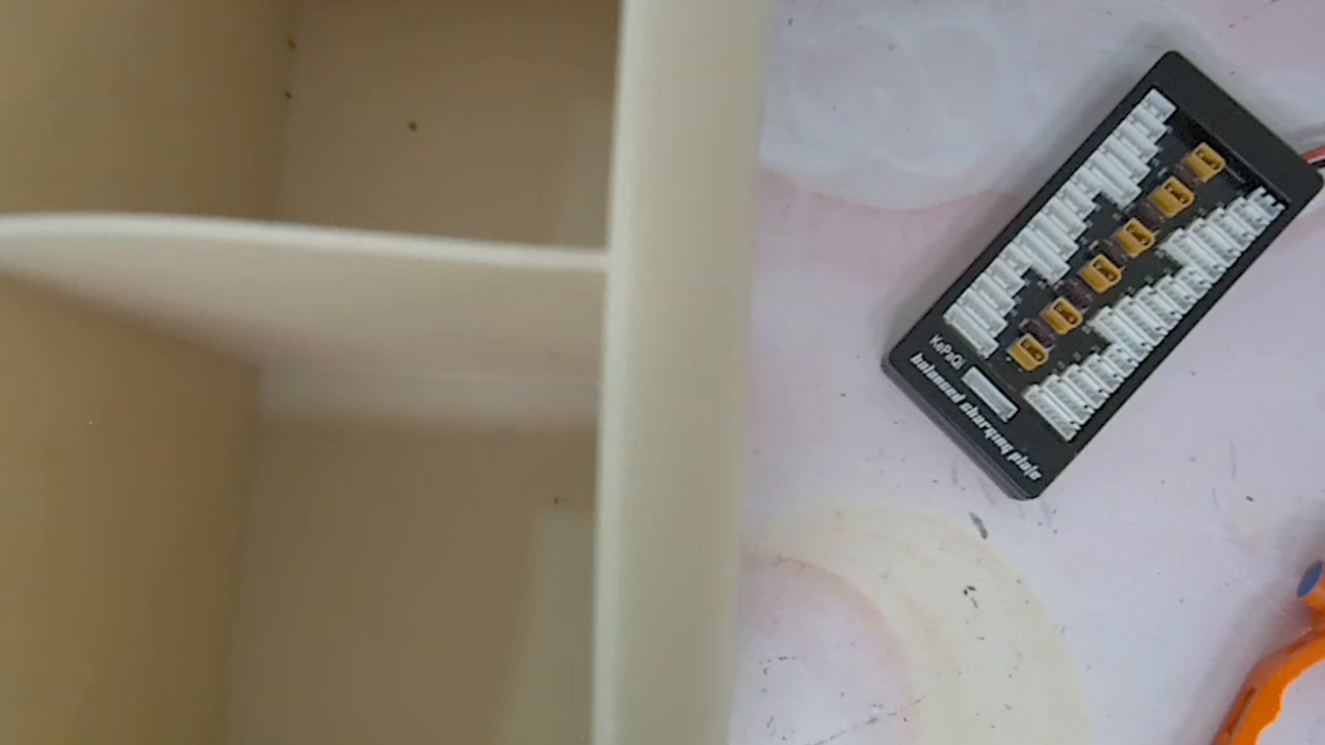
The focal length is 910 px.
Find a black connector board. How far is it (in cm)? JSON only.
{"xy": [1179, 189], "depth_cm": 31.2}
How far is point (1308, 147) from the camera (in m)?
0.326
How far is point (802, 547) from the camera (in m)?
0.333
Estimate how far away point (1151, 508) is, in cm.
32.1
